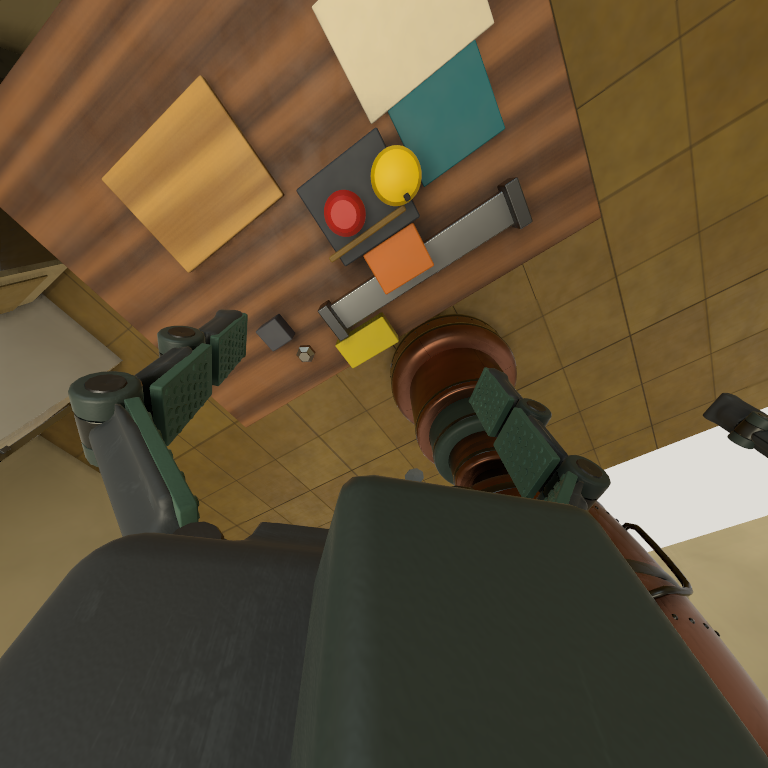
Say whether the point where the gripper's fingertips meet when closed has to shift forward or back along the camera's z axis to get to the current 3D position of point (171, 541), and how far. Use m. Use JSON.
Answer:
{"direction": "back", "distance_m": 0.128}

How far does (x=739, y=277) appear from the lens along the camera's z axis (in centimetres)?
126.2

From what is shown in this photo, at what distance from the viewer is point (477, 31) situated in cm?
29.9

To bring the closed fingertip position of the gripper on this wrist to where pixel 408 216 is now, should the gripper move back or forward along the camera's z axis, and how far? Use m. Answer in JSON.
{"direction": "forward", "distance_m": 0.169}

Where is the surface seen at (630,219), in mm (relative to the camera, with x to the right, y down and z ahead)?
(899, -600, 1147)

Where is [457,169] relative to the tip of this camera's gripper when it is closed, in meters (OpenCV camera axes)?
(0.092, -0.233, 0.186)

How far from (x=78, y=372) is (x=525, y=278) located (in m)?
1.787

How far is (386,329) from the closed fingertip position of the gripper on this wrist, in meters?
0.268

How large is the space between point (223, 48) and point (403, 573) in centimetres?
46.6

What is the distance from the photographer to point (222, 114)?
1.054ft

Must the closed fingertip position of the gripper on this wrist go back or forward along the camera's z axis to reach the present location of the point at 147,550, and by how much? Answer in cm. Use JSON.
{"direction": "back", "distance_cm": 13.1}

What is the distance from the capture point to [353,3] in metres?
0.289

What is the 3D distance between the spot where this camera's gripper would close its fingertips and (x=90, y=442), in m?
0.115

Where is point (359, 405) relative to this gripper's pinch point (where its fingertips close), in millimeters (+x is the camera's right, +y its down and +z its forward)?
(-113, 117, 1378)

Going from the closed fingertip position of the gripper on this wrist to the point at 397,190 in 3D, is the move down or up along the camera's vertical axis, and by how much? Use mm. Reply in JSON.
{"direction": "up", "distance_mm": 183}

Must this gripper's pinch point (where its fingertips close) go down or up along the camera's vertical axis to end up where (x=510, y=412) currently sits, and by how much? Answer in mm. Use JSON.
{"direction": "down", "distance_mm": 25}

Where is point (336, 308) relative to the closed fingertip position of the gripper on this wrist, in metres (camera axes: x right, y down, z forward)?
(-0.056, -0.091, 0.252)

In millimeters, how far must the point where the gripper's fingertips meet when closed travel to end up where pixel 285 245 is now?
300

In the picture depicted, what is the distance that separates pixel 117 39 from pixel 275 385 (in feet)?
1.296

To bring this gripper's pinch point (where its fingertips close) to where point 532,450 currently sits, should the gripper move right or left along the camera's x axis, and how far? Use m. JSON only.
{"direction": "right", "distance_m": 0.069}
